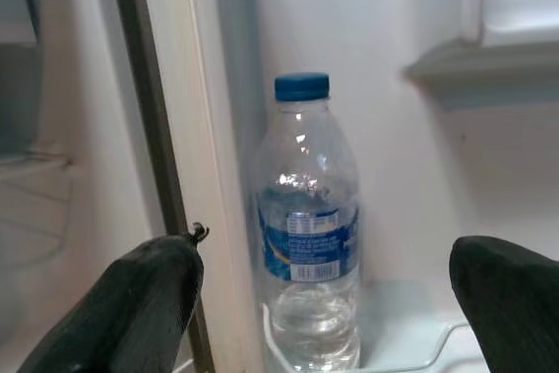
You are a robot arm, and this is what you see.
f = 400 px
**Question:** Find the real distance, not the image one, between the fridge located at 126,105 and the blue cap located at 303,86. Report lengths in centimetres. Leave out the unit.
**Answer:** 18.2

**Question:** Would the blue cap make it through a 2.7cm-wide passage?
**Answer:** Yes

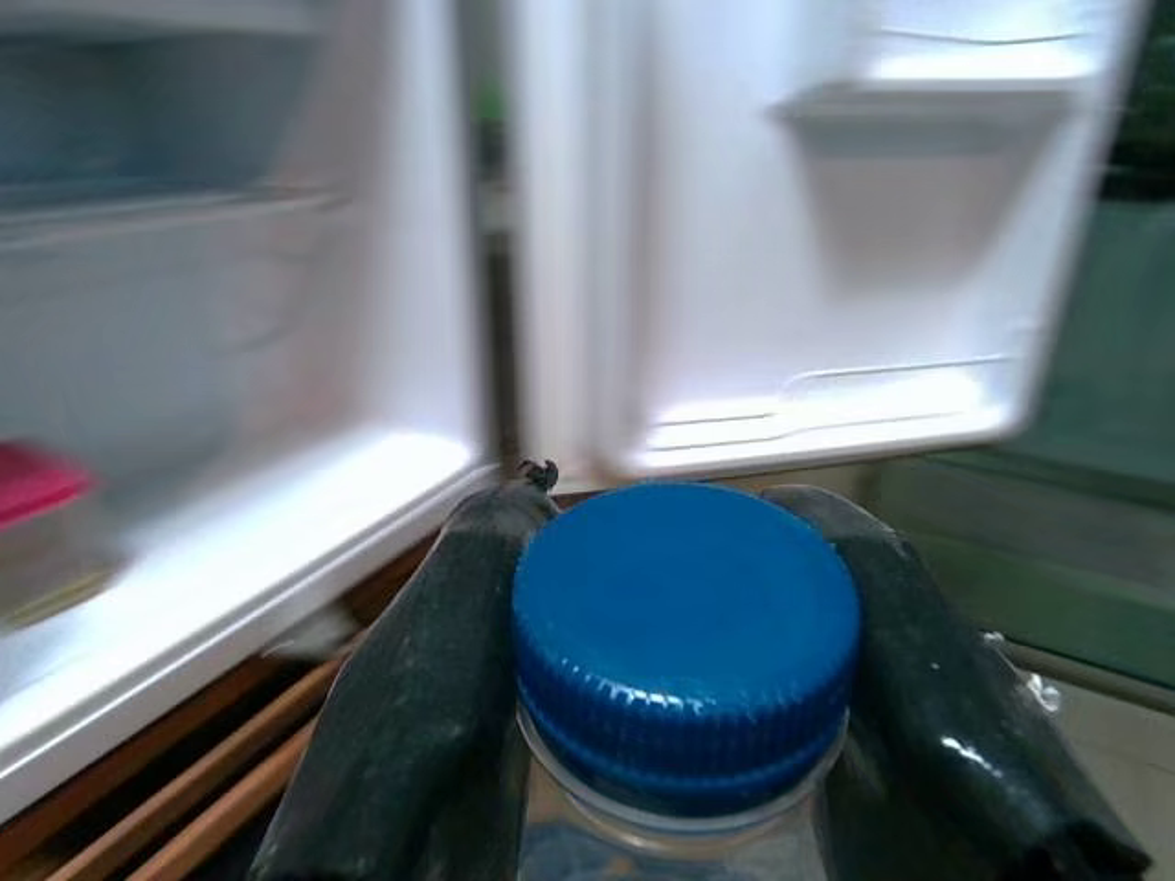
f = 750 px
**Question:** Find the real distance, not the image one, between the fridge located at 794,219 and the blue cap located at 687,615. Report lengths in centimetres. Leave out the unit.
**Answer:** 47.2

